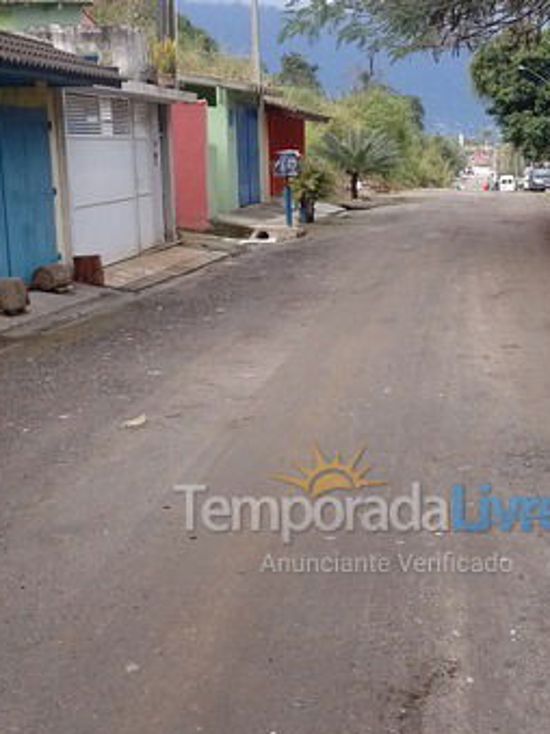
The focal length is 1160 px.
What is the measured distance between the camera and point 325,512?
18.9 ft

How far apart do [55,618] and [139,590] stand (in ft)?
1.28

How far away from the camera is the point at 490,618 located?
4.43 meters

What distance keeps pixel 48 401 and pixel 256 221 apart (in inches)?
748

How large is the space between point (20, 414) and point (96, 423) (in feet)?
2.40

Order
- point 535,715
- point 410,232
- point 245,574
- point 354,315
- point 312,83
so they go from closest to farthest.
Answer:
1. point 535,715
2. point 245,574
3. point 354,315
4. point 410,232
5. point 312,83

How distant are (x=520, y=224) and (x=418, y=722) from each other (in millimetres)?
23755

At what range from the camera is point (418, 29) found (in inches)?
784

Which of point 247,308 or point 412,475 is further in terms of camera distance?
point 247,308

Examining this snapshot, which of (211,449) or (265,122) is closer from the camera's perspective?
(211,449)

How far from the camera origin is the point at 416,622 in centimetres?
441

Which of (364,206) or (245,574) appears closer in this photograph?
(245,574)

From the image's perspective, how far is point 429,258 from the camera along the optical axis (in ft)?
60.6

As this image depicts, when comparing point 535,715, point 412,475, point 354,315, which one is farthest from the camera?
point 354,315

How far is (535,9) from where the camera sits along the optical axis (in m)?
19.4

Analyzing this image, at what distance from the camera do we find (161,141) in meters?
22.0

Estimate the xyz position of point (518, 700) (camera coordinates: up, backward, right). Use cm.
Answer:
(-110, -376, 80)

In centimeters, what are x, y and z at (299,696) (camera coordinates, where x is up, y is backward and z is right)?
(-110, -385, 8)

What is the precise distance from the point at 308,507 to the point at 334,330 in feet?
18.9

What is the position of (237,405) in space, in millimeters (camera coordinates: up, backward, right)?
(-274, -8188, -259)

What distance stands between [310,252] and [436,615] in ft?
54.8

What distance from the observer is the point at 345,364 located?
31.2ft

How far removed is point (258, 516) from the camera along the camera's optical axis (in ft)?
18.8
